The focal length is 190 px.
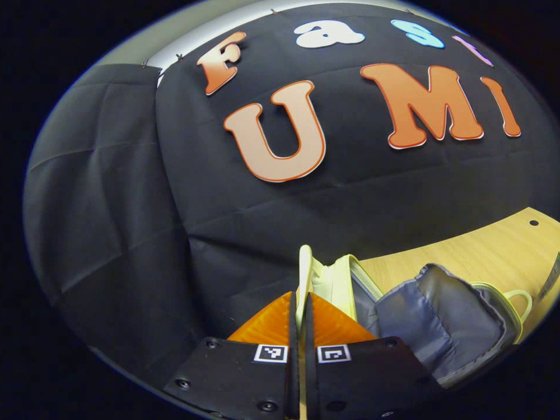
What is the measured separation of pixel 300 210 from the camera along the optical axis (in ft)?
0.589

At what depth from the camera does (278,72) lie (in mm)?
130

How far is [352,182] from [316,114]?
0.076 metres

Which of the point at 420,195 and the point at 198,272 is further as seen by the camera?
the point at 198,272

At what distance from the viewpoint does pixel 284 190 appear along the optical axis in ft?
0.586

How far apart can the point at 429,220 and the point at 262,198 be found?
0.572 ft

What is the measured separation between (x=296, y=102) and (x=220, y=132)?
0.277 feet

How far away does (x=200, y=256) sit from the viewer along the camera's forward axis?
22.0 cm

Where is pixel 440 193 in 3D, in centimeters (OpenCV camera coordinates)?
(15.1, -1.9, 12.9)

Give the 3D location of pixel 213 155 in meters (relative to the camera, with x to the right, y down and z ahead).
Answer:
(-0.072, -0.066, 0.184)

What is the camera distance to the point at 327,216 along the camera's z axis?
6.87 inches

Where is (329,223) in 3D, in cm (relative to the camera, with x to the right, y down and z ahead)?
(4.8, 1.5, 17.7)

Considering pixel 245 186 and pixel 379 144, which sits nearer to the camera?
pixel 379 144

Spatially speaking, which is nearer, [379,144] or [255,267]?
[379,144]

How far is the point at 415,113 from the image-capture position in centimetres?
11.1

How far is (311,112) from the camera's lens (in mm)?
137

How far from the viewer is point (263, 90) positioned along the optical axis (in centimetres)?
14.2

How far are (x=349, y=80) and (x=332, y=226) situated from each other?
15.9 cm

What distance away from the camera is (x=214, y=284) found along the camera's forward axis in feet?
0.704

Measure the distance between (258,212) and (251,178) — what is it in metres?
0.041

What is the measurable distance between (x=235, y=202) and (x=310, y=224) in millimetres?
81
